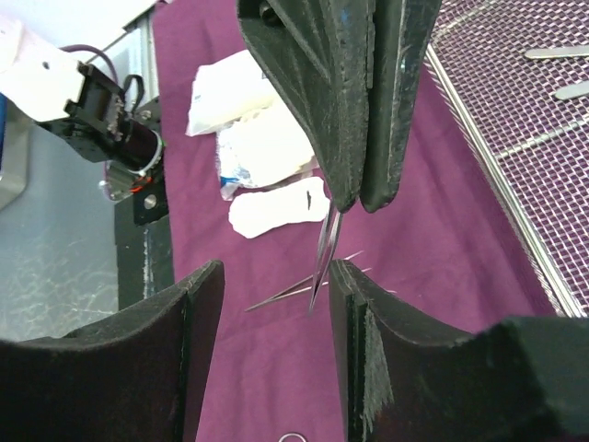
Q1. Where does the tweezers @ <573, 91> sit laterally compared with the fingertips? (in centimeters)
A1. 23.1 cm right

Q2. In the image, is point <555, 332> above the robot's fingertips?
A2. no

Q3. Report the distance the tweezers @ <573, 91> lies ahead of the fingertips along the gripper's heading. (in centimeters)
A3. 17.5 cm

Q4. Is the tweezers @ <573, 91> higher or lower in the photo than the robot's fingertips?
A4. higher

